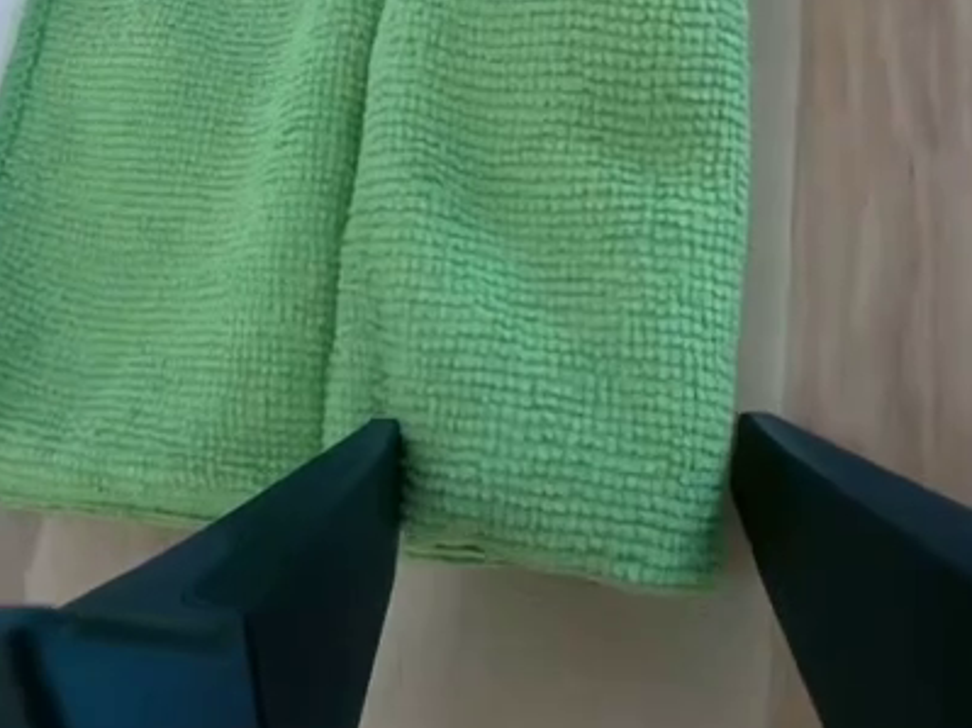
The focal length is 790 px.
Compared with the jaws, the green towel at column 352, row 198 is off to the left.
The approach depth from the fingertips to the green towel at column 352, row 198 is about 0.9 inches.
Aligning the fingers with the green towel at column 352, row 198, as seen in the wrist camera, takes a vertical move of 1.2 inches up.
